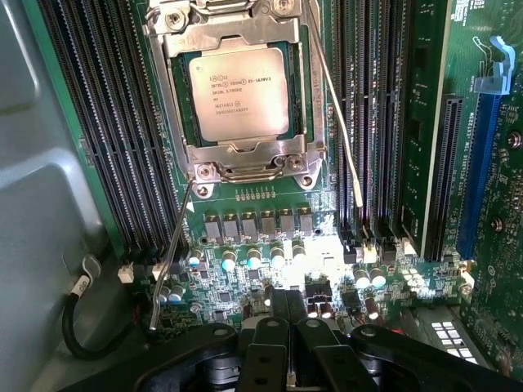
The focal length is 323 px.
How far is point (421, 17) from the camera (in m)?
0.127
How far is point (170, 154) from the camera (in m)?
0.169
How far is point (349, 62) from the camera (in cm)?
14.5
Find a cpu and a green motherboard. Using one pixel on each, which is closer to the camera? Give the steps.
Cpu: at (239, 92), depth ≈ 14.7 cm
Green motherboard: at (269, 245), depth ≈ 19.0 cm
Comparison: 14.7 < 19.0
Closer to the camera: cpu
